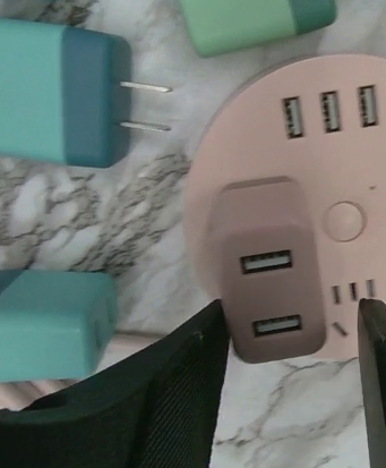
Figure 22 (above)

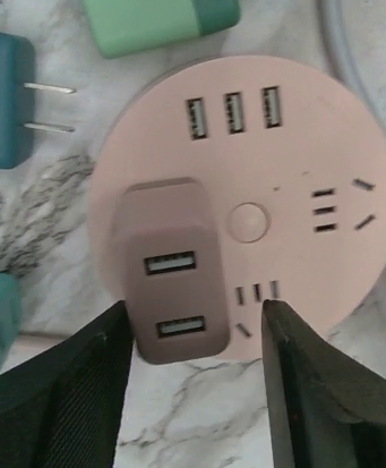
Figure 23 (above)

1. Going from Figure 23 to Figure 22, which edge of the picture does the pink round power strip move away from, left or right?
left
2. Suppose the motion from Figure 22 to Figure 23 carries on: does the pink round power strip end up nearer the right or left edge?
left
